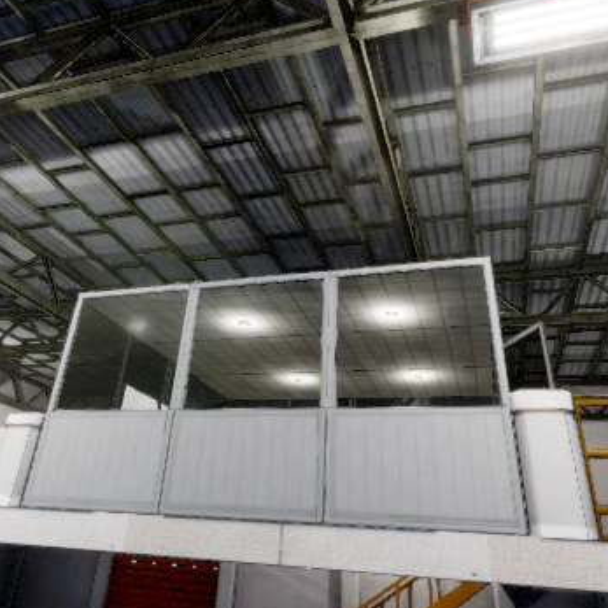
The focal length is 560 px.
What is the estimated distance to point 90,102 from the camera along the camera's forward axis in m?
7.43

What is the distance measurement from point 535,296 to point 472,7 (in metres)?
9.33

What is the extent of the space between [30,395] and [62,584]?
643 centimetres

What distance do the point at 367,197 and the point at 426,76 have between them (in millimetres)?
2761

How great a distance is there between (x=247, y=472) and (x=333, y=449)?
1044mm

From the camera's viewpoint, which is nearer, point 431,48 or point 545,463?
point 545,463

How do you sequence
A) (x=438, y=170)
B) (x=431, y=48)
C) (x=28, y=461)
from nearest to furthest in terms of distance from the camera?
(x=431, y=48), (x=28, y=461), (x=438, y=170)

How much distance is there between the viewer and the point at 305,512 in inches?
253

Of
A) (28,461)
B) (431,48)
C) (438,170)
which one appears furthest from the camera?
(438,170)

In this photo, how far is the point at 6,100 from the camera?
19.5 ft

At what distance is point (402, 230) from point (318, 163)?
5.59 feet

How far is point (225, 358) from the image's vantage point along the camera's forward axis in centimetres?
1092

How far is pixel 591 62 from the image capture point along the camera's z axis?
6.52 meters

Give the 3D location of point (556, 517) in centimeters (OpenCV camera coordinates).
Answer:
(237, 197, 578)

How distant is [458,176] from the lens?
28.5ft

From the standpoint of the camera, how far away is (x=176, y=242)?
1105 cm

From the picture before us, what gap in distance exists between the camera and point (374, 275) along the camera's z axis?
24.3 feet

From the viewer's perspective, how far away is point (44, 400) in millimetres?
21964

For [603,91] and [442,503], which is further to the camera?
[603,91]

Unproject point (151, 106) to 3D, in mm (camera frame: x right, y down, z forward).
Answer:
(-2146, -2792, 7459)

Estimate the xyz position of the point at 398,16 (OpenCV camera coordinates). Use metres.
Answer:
(0.83, -2.55, 4.69)

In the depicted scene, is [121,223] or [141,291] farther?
[121,223]

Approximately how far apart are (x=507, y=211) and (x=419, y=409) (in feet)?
15.1
